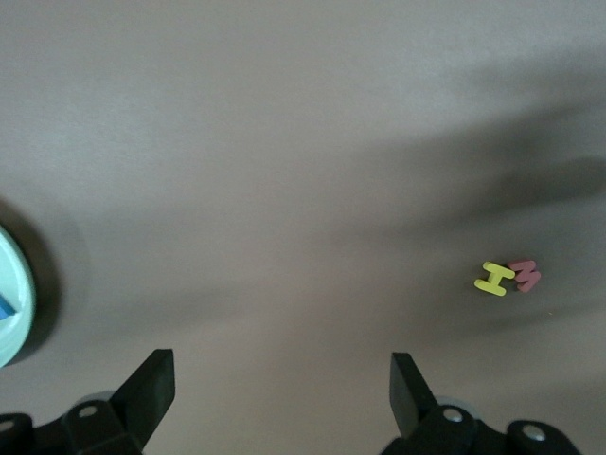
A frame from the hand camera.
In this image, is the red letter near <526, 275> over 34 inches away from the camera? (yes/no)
no
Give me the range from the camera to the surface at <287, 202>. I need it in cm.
35.5 centimeters
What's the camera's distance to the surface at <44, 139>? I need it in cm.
33.3 centimeters
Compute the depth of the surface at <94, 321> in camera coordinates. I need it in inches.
14.8 inches
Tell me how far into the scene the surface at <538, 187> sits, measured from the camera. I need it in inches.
14.3 inches
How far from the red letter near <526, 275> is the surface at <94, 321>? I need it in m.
0.449 meters
